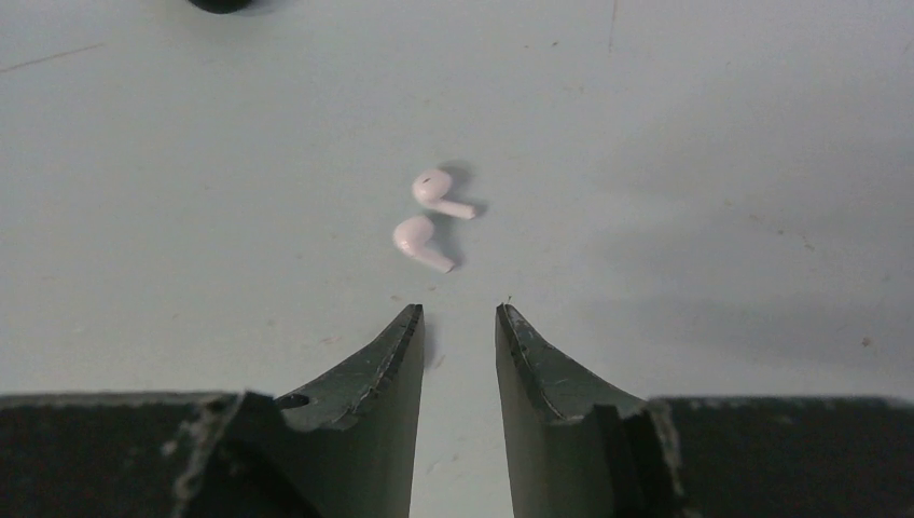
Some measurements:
The left/right gap between the gripper fingers and the small white earbud at (432,182) measures 1.2 cm to the left.
The forward offset of the small white earbud at (432,182) from the gripper's fingertips along the tool axis is 8.0 cm.
